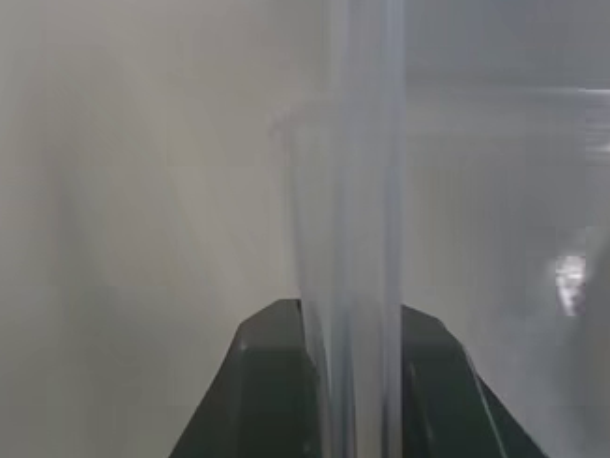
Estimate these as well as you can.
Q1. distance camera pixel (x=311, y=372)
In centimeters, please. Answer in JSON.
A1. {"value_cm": 7.2}

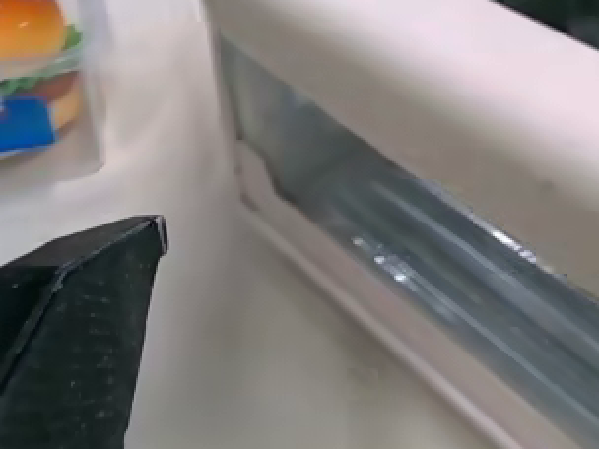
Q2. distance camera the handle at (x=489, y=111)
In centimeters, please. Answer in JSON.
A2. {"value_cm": 10.8}

